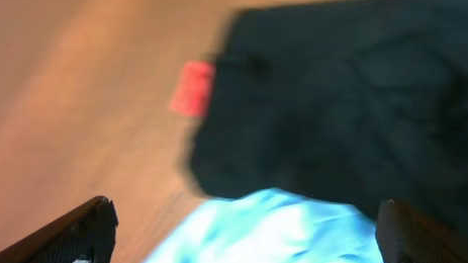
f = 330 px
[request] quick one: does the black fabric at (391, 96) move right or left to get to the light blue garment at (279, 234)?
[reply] left
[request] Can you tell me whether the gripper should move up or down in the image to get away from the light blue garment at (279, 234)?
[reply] up
